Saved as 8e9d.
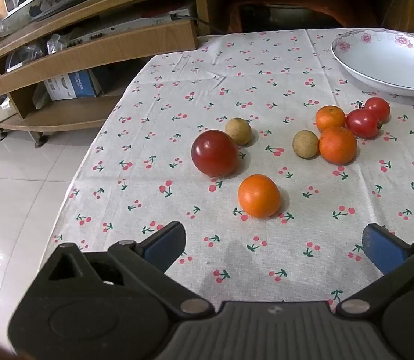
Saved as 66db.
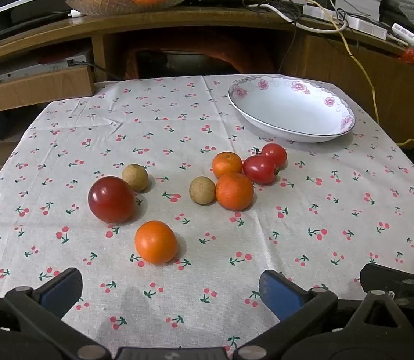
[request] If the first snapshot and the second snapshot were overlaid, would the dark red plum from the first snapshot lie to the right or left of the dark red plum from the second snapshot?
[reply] right
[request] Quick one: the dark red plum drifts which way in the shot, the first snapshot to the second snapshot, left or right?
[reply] left
